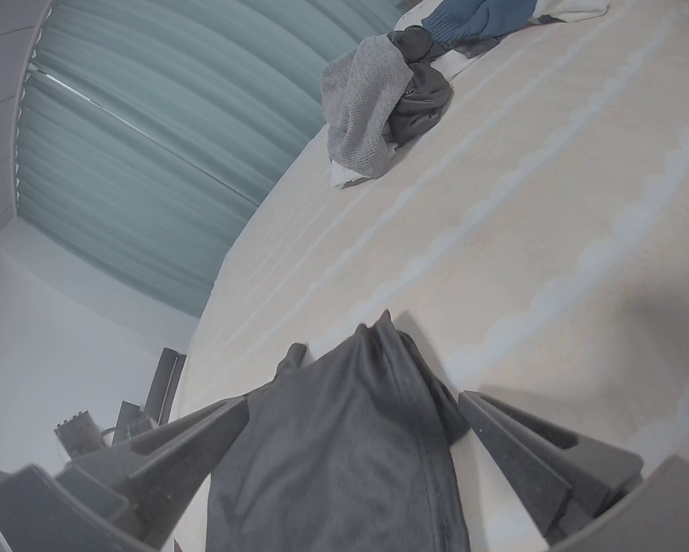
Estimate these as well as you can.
distance from camera to pixel column 523, row 310 - 4 inches
pixel column 414, row 374 camera range - 4 inches
pixel column 393, row 126 z distance from camera - 10 inches
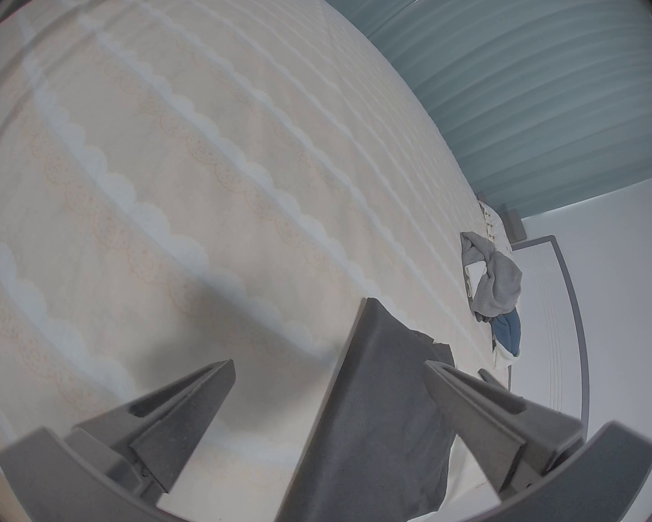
distance from camera to pixel column 301, row 229 - 6 inches
pixel column 317, row 322 camera range - 6 inches
pixel column 287, row 146 z distance from camera - 7 inches
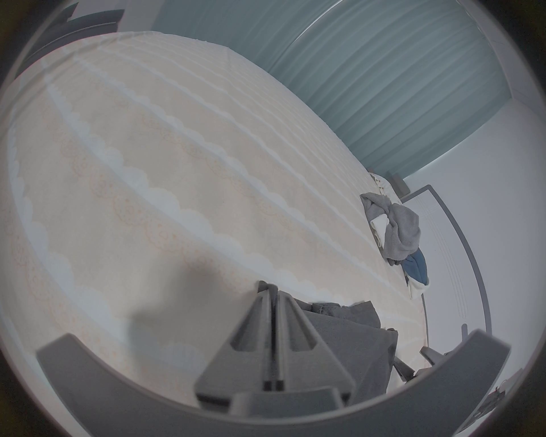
distance from camera to pixel column 175, row 159 - 4 inches
pixel column 328, row 176 camera range - 12 inches
pixel column 314, row 265 z distance from camera - 6 inches
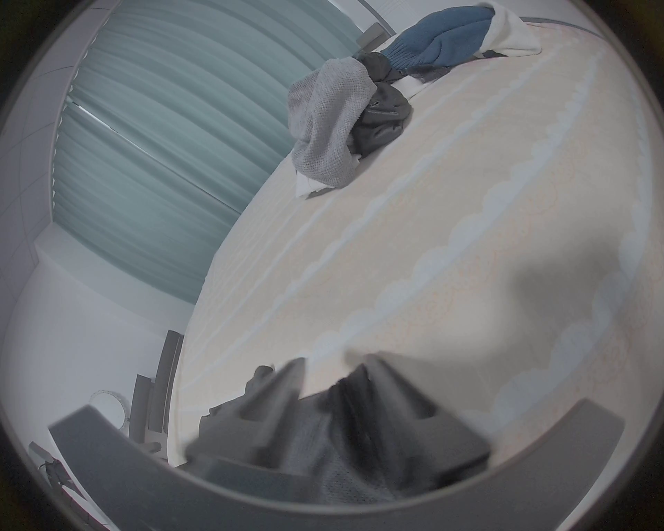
distance from camera to pixel column 348, row 365 - 4 inches
pixel column 346, row 294 camera range - 5 inches
pixel column 184, row 242 z distance from camera - 58 inches
